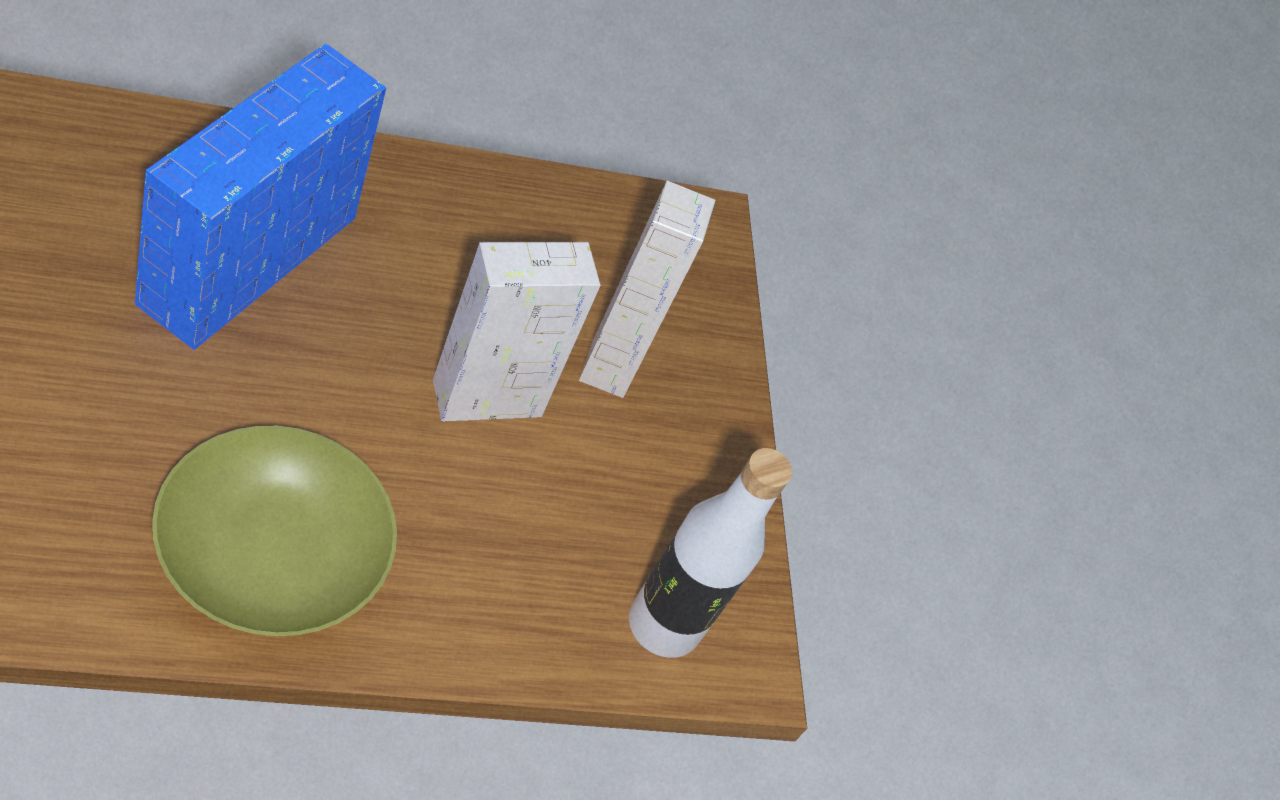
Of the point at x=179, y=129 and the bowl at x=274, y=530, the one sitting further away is the point at x=179, y=129.
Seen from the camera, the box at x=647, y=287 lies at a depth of 127 cm.
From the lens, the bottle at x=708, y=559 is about 115 cm away.
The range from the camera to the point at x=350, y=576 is 121 cm.
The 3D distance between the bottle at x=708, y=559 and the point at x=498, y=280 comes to 25 cm.
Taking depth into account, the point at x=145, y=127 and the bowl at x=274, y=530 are 40 cm apart.
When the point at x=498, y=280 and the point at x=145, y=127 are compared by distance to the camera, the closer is the point at x=498, y=280.
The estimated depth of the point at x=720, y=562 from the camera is 115 cm.
